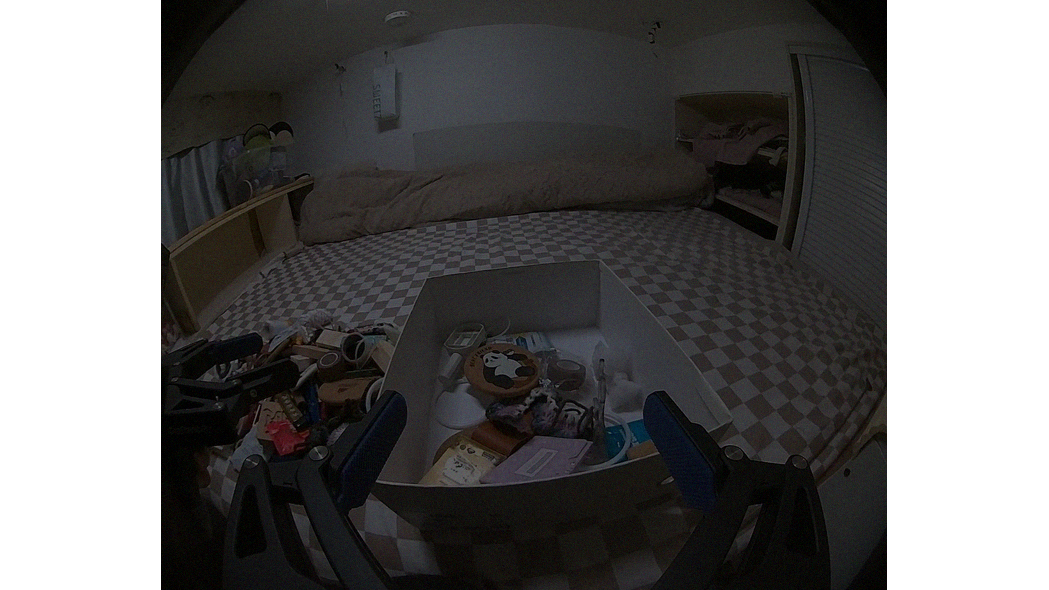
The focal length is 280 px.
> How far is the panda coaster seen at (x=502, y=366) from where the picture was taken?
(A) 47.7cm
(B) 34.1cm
(B)
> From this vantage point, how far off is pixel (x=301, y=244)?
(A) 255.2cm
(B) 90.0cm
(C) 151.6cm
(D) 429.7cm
(B)
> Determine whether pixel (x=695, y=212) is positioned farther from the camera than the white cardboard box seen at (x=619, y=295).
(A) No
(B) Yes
(B)
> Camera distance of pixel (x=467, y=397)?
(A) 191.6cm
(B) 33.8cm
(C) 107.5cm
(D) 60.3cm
(B)
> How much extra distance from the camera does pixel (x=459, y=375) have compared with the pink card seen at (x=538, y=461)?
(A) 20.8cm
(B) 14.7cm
(B)
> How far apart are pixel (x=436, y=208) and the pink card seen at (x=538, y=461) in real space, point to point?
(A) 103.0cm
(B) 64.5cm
(A)
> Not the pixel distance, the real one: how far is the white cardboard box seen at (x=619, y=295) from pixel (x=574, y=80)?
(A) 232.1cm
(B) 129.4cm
(B)
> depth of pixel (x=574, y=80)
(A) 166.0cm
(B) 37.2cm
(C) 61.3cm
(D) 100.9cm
(D)
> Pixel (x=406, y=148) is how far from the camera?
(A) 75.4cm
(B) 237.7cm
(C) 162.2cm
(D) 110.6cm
(D)
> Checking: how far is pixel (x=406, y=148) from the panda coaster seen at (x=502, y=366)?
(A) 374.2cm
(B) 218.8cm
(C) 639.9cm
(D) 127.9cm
(D)
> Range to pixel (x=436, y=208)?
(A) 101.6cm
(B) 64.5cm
(A)
